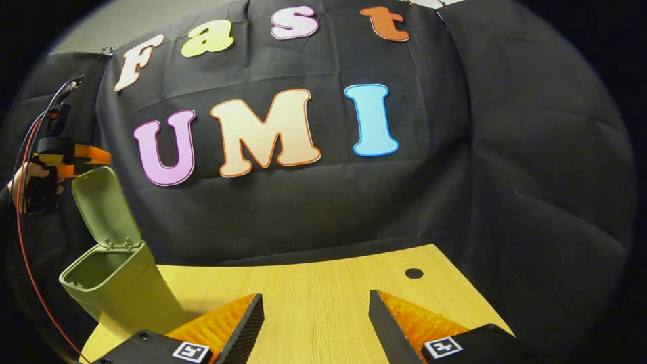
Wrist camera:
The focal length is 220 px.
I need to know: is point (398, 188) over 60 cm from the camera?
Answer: yes
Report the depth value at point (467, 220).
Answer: about 82.4 cm
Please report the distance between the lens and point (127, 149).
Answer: about 61.5 cm
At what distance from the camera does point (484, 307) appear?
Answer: about 36.3 cm
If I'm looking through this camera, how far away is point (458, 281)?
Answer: about 49.0 cm
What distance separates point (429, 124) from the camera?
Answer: about 70.5 cm
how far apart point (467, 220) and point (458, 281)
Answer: about 43.6 cm
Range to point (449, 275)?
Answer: about 52.8 cm
